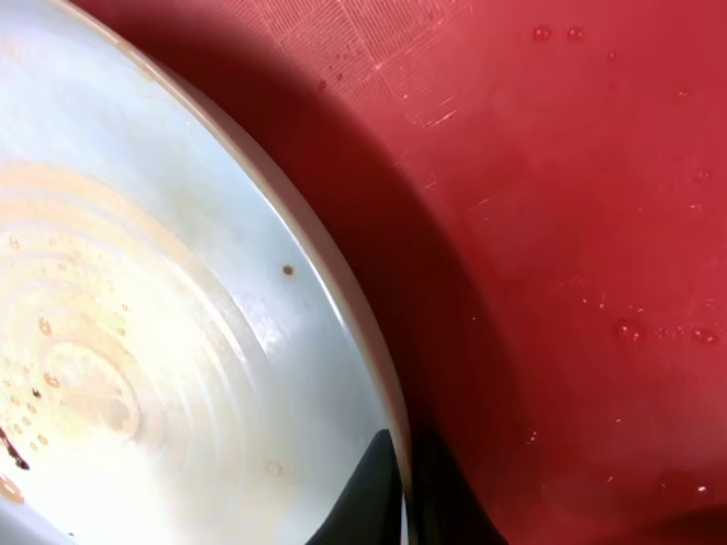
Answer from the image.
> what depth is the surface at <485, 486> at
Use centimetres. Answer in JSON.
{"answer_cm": 9.2}
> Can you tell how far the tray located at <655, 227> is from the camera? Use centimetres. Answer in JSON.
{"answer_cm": 6.4}
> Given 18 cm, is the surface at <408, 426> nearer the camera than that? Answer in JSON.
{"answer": true}
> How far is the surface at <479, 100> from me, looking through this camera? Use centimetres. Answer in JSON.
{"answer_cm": 6.8}
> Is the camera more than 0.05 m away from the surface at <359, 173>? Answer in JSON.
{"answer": true}
